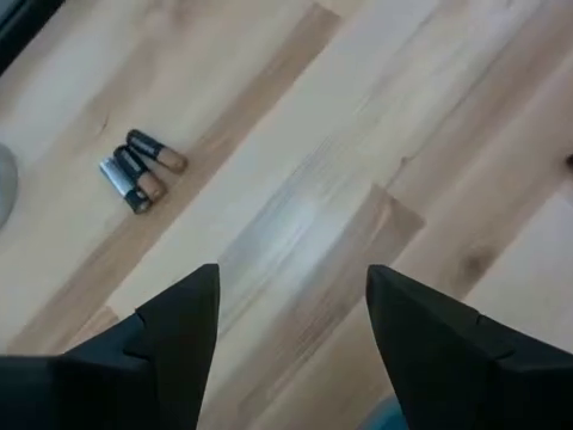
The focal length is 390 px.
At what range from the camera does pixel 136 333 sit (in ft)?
0.215

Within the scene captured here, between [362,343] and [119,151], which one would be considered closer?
[362,343]

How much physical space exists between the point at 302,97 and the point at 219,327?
173 mm

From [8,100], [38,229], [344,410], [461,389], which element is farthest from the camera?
[8,100]

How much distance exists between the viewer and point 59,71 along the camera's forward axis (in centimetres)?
32.5

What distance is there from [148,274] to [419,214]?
191mm

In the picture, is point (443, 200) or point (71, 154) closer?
point (443, 200)

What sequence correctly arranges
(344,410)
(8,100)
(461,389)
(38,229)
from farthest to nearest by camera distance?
1. (8,100)
2. (38,229)
3. (344,410)
4. (461,389)

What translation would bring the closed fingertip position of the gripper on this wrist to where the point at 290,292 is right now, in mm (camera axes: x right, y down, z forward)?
(0, 31, 146)

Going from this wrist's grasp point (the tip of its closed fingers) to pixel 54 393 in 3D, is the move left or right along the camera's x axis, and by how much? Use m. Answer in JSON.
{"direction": "left", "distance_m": 0.024}

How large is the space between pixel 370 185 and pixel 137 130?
0.575 feet

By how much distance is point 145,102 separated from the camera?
0.304 meters

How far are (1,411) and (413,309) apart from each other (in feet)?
0.230

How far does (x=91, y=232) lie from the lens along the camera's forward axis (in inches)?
11.35

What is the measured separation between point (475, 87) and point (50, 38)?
1.158 feet

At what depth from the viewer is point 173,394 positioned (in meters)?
0.068

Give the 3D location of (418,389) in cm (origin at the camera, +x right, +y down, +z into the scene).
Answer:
(2.7, 3.6, 8.0)

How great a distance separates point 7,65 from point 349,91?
0.308m

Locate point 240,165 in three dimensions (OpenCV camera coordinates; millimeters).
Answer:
(-34, -36, 280)

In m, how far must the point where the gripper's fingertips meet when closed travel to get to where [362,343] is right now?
0.152

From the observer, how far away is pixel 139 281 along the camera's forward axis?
10.79 inches

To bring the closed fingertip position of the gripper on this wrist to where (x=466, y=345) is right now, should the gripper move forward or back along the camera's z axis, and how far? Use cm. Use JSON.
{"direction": "back", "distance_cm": 4.5}

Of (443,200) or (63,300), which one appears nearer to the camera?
(443,200)

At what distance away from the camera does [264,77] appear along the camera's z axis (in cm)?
29.1

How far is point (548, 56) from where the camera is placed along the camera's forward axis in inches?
10.23

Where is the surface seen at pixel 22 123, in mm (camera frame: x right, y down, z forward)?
(-231, -80, 320)

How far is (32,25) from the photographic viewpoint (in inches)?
13.14
